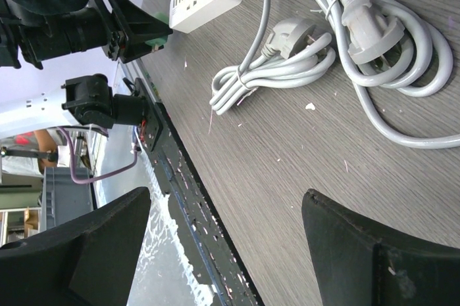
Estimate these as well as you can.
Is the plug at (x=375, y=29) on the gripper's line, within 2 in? No
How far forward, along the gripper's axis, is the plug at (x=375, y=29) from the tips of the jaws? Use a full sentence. The along-axis distance from the fingertips to the plug at (x=375, y=29) works out to 0.084 m.
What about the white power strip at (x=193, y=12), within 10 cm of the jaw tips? No
